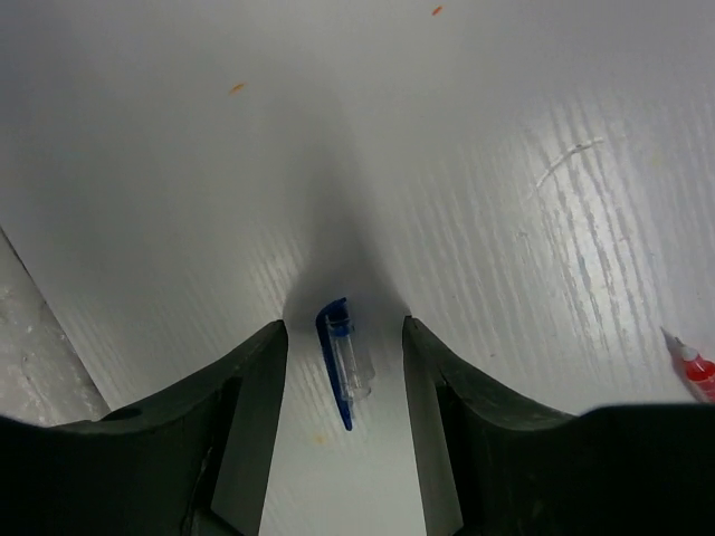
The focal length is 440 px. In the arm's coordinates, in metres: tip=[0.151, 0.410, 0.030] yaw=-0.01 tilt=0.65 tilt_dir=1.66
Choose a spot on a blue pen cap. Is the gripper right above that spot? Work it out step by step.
Blue pen cap: at (342, 361)
Spot straight below the gripper: (344, 328)
Offset right in the picture ≈ -0.001 m
Offset up in the picture ≈ -0.013 m
Picture right, in the arm's axes = (cos(yaw), sin(yaw)) = (cos(-0.01), sin(-0.01)) = (1.000, -0.010)
Picture up, in the arm's axes = (-sin(yaw), cos(yaw)) = (0.010, 1.000)
Move = offset right × picture right + offset up × picture up = -0.001 × (1.000, -0.010) + (-0.013) × (0.010, 1.000) = (-0.001, -0.013) m
Target = tip + move = (0.151, 0.410) + (-0.001, -0.013) = (0.150, 0.397) m
Distance to move = √((-0.001)² + (-0.013)²) = 0.013 m
Lined up (within 0.02 m)? 0.013 < 0.02, so yes
